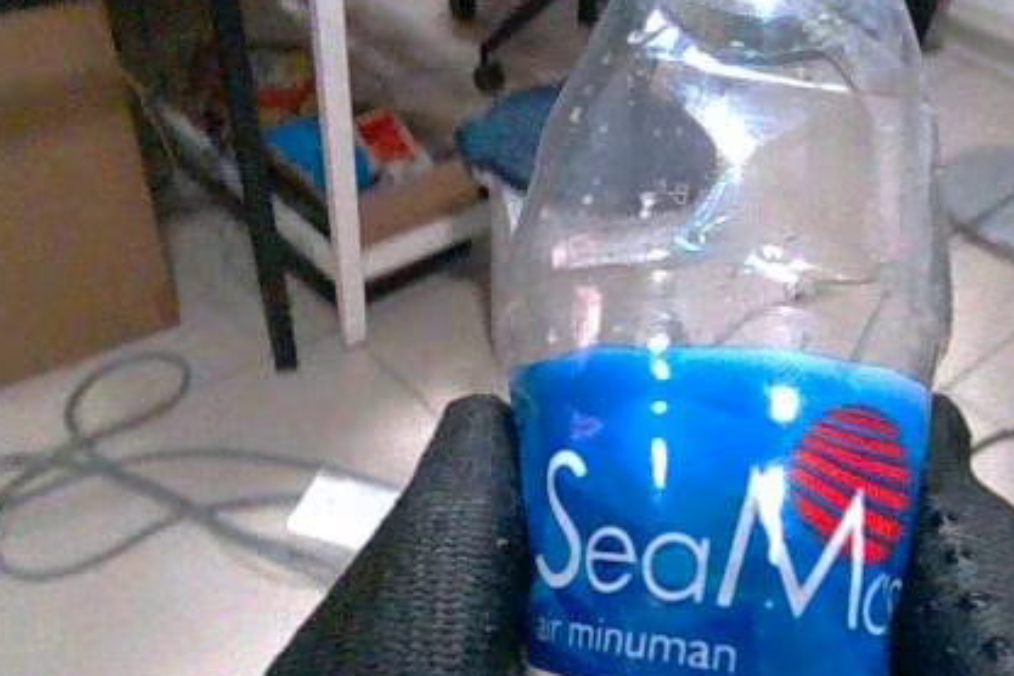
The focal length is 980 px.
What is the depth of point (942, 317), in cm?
8.4
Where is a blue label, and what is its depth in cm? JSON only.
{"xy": [718, 494], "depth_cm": 6.8}
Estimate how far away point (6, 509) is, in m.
0.957
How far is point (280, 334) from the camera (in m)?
1.106
